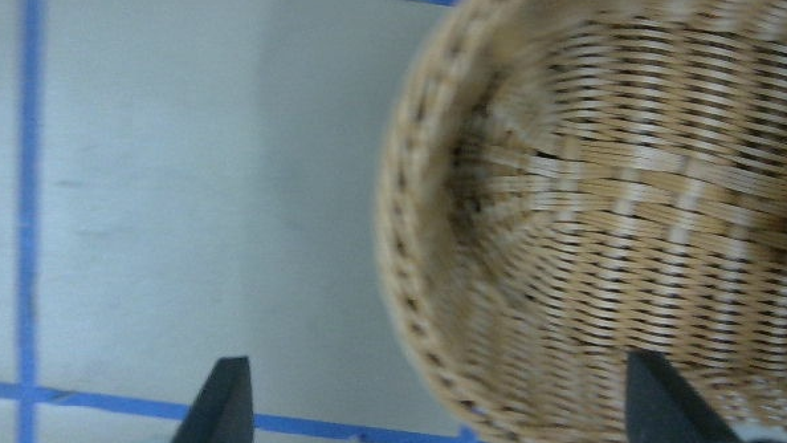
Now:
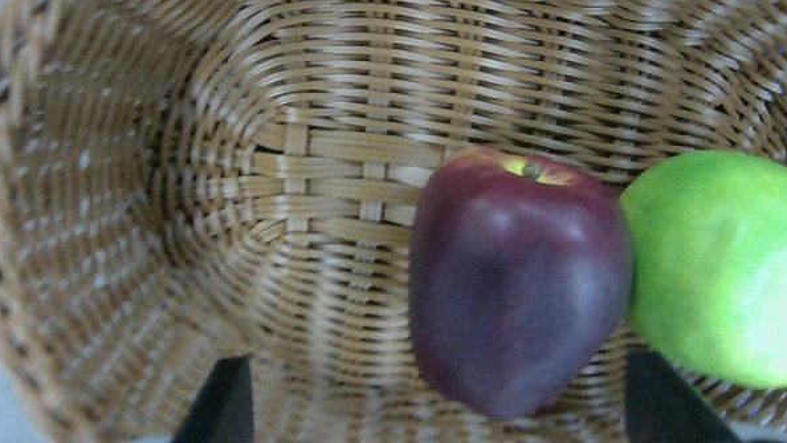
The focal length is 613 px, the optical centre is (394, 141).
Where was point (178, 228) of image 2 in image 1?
[466, 214]
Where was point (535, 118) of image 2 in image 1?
[753, 134]
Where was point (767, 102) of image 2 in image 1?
out of view
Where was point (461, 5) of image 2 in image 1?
[700, 42]
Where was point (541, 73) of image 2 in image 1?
[760, 98]
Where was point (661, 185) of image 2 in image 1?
out of view
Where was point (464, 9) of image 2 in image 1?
[704, 46]
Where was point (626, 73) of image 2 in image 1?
out of view
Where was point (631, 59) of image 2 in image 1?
out of view
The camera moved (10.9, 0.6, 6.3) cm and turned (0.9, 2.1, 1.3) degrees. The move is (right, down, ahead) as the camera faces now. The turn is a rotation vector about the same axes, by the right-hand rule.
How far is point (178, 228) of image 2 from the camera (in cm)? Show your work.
In image 1: (466, 214)
Lens distortion: small
Corrected for the turn = (466, 214) rotated by (-0.9, -2.1, -1.3) degrees = (445, 222)
Parallax in x = 445 - 178 = 267 px
Pixels from centre = 445 - 394 = 51 px
Depth = (focal length · move right - pixels from centre · move ahead) / parallax = (613 · 10.9 - 51 · 6.3) / 267 = (6681.7 - 321.3) / 267 = 6360.4 / 267 = 23.8 cm
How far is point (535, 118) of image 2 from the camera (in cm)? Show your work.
In image 1: (753, 134)
Lens distortion: small
Corrected for the turn = (753, 134) rotated by (-0.9, -2.1, -1.3) degrees = (723, 136)
Parallax in x = 723 - 535 = 188 px
Pixels from centre = 723 - 394 = 329 px
Depth = (focal length · move right - pixels from centre · move ahead) / parallax = (613 · 10.9 - 329 · 6.3) / 188 = (6681.7 - 2072.7) / 188 = 4609 / 188 = 24.5 cm
